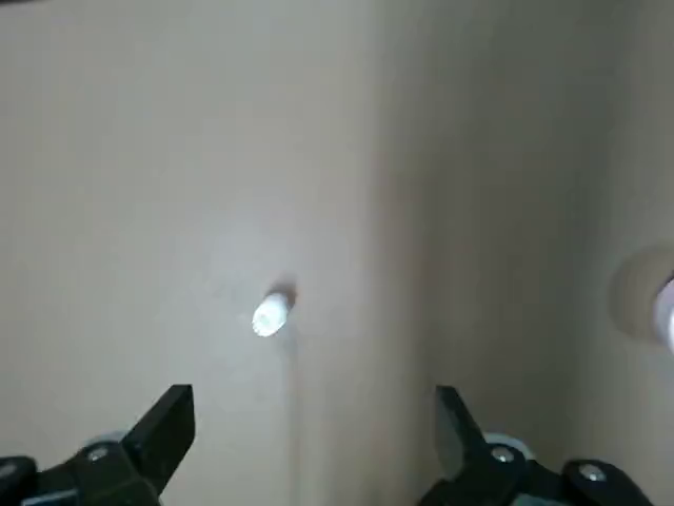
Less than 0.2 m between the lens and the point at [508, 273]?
No
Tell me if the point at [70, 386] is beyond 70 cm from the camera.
No
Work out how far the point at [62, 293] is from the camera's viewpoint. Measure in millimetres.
Roughly 495 mm
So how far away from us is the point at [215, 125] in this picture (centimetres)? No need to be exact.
Roughly 46 cm
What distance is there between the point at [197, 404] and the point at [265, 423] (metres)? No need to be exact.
Roughly 0.09 m
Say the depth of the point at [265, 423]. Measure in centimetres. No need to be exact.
Roughly 53 cm
